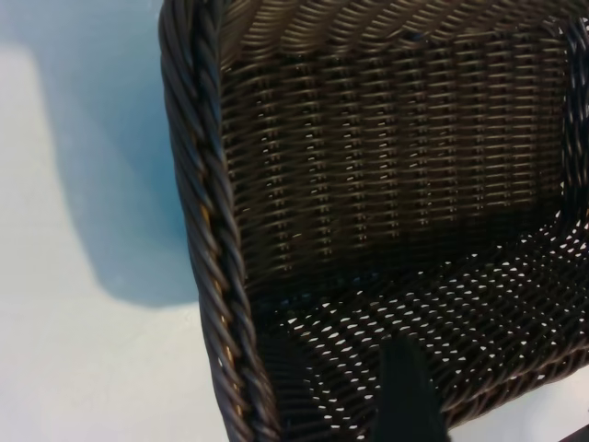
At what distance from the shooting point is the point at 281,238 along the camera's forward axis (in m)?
0.158

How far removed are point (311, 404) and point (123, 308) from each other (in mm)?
65

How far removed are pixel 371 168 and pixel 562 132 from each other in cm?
9.0

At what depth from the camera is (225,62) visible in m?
0.136

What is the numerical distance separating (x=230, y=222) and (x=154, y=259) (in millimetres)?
57

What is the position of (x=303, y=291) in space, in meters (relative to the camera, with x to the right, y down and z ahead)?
(0.001, 0.028, 0.165)

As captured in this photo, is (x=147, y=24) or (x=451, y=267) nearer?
(x=147, y=24)

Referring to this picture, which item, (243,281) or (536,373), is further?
(536,373)

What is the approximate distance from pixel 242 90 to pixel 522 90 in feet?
0.370

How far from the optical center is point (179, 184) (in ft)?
0.328

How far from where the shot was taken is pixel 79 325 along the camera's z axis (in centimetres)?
14.4

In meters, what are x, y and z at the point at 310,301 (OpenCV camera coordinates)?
(0.004, 0.032, 0.166)

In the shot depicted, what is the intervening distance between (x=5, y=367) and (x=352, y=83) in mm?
135

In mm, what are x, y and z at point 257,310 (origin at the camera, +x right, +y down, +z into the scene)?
(-14, 34, 159)

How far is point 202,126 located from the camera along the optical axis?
9.7 cm

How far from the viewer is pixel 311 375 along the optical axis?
0.143 metres

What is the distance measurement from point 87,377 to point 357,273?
9.4 cm

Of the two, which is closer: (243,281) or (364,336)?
(243,281)

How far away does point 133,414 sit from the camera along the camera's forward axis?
0.530ft

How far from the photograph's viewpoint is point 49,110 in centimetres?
12.5

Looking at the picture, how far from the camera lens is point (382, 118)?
0.164 meters
